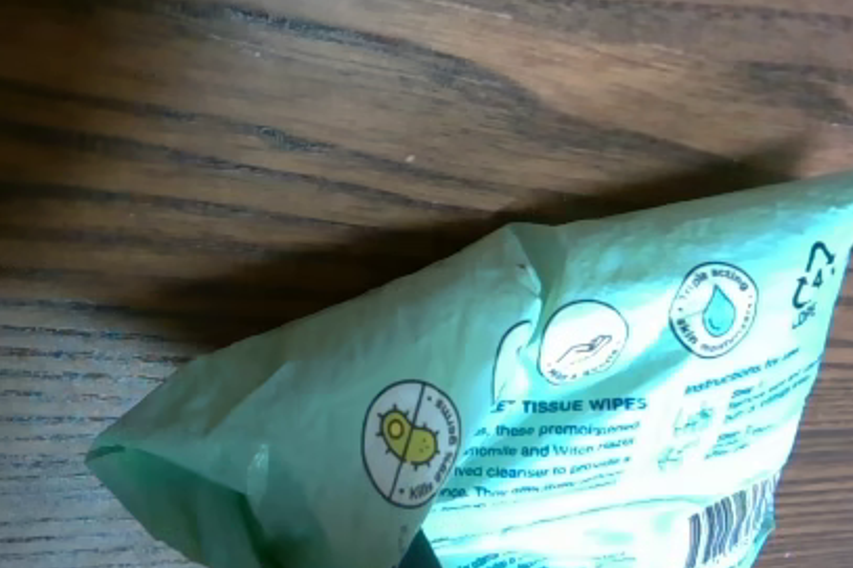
### If the camera image were accidentally flipped horizontally once, which side of the gripper would the barcode be on, left or right?
left

### If I put my fingers on the right side of the green wipes packet located at x=552, y=392, from the camera's view, are they between the green wipes packet located at x=552, y=392 and the barcode?
yes

